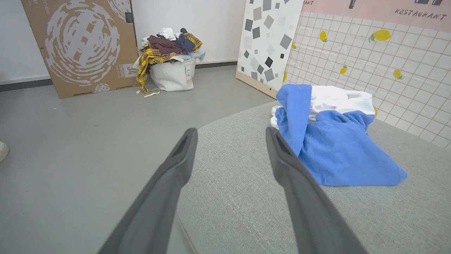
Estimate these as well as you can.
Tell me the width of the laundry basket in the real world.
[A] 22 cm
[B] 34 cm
A
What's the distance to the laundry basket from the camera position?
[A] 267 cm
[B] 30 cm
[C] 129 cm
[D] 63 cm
C
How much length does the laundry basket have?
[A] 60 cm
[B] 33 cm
B
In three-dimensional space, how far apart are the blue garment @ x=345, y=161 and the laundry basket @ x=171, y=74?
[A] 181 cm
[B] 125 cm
B
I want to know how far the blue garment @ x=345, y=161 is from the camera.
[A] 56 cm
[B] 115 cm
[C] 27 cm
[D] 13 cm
C
